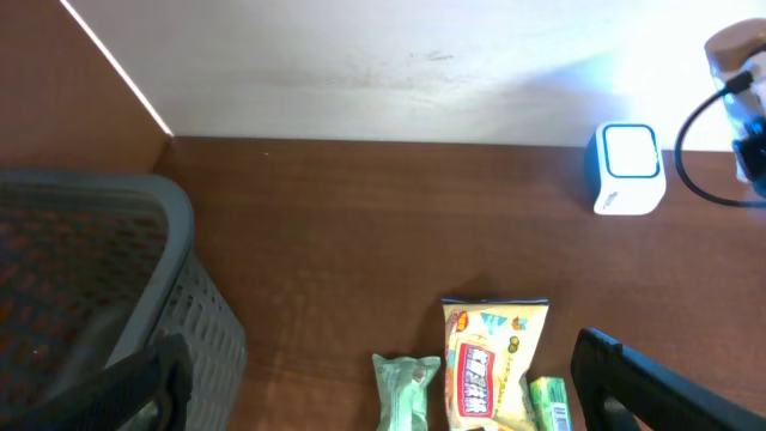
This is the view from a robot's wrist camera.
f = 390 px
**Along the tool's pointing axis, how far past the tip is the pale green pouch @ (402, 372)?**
26.1 cm

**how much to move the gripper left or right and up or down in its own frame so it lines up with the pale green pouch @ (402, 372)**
Right by 2.1 cm, then down by 29.9 cm

